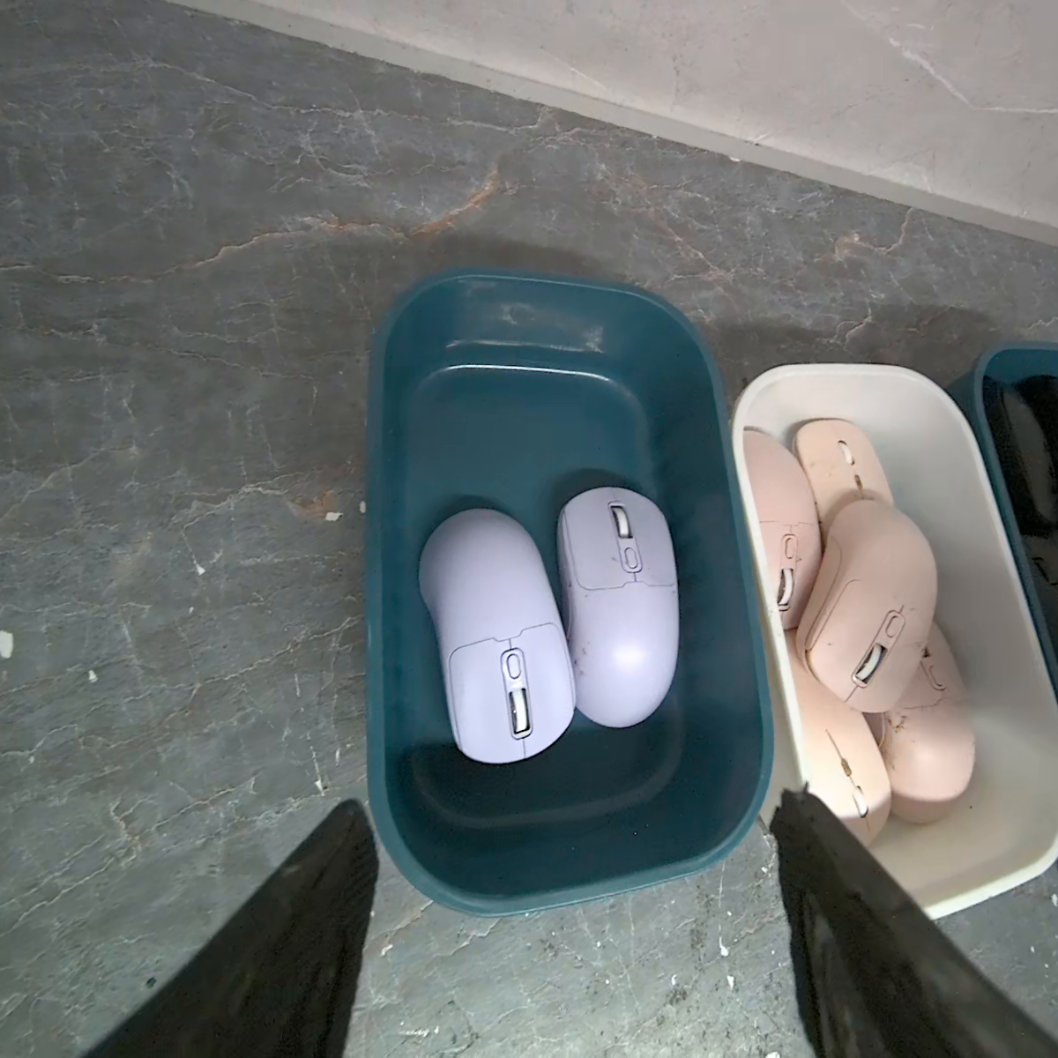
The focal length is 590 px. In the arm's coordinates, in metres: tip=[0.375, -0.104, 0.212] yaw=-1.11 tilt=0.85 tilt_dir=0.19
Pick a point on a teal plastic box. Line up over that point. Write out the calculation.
Teal plastic box: at (541, 383)
Going straight down, the gripper lands at: (451, 770)
Offset right in the picture ≈ 0.036 m
Offset up in the picture ≈ 0.189 m
Picture right, in the arm's axes = (cos(yaw), sin(yaw)) = (cos(-1.11), sin(-1.11)) = (0.445, -0.896)
Picture up, in the arm's axes = (-sin(yaw), cos(yaw)) = (0.896, 0.445)
Move = offset right × picture right + offset up × picture up = 0.036 × (0.445, -0.896) + 0.189 × (0.896, 0.445) = (0.185, 0.052) m
New position = tip + move = (0.375, -0.104) + (0.185, 0.052) = (0.560, -0.052) m
Distance to move = √(0.185² + 0.052²) = 0.192 m
Lined up already (within 0.02 m)? 0.192 ≥ 0.02, so no
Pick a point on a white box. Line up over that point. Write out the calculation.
White box: at (964, 857)
Going straight down, the gripper lands at: (451, 770)
Offset right in the picture ≈ 0.249 m
Offset up in the picture ≈ -0.039 m
Picture right, in the arm's axes = (cos(yaw), sin(yaw)) = (cos(-1.11), sin(-1.11)) = (0.445, -0.896)
Picture up, in the arm's axes = (-sin(yaw), cos(yaw)) = (0.896, 0.445)
Move = offset right × picture right + offset up × picture up = 0.249 × (0.445, -0.896) + (-0.039) × (0.896, 0.445) = (0.076, -0.240) m
New position = tip + move = (0.375, -0.104) + (0.076, -0.240) = (0.451, -0.344) m
Distance to move = √(0.076² + (-0.240)²) = 0.252 m
Lined up already (within 0.02 m)? 0.252 ≥ 0.02, so no
